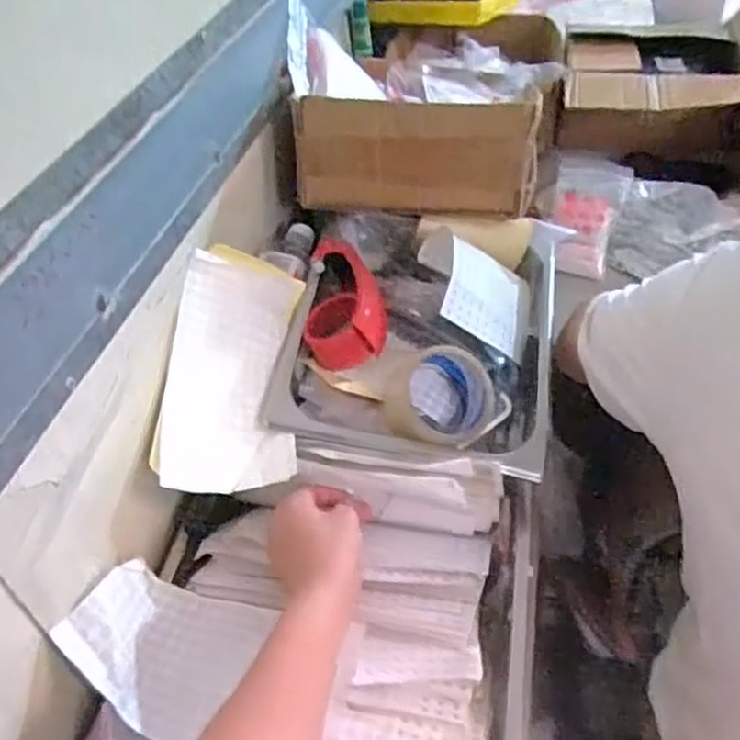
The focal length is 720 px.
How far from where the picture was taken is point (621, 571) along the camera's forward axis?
0.840 metres

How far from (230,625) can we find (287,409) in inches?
7.51

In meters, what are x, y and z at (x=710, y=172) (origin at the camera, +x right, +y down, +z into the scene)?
(0.496, -0.289, 1.047)

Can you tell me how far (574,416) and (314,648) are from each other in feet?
1.616

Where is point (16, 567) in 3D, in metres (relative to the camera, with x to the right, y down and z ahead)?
(-0.227, 0.127, 0.461)

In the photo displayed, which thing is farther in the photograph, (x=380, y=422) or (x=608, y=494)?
(x=608, y=494)

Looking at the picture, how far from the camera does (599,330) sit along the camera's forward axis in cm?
66.6

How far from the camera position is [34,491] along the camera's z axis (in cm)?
46.8

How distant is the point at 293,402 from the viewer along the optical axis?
0.665 meters

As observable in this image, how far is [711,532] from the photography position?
1.867 ft

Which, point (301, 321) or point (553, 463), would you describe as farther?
point (553, 463)

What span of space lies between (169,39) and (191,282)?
0.657 feet

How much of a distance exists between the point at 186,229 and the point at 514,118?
360 mm

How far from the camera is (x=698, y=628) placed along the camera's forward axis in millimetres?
603

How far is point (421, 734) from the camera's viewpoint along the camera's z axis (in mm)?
516

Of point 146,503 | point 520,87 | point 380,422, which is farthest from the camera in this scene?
point 520,87

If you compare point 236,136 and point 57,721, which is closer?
point 57,721

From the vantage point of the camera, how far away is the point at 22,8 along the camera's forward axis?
43.5 cm

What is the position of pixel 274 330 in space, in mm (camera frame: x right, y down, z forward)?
(-95, -40, 712)

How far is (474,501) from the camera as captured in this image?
0.609m

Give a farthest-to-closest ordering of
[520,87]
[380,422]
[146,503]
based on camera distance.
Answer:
[520,87]
[380,422]
[146,503]

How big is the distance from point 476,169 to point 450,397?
0.847ft

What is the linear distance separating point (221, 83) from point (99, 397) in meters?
0.326
